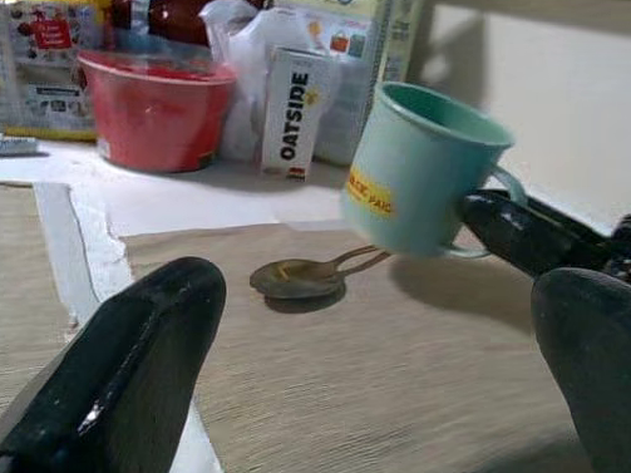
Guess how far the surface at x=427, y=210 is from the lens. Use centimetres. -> roughly 28.7 cm
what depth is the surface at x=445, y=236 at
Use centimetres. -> roughly 30.0 cm
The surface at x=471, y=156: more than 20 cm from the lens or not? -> yes
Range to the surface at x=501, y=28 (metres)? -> roughly 0.496 m
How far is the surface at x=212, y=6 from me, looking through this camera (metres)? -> roughly 0.458 m
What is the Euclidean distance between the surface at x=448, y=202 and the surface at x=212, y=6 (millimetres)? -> roughly 305 mm
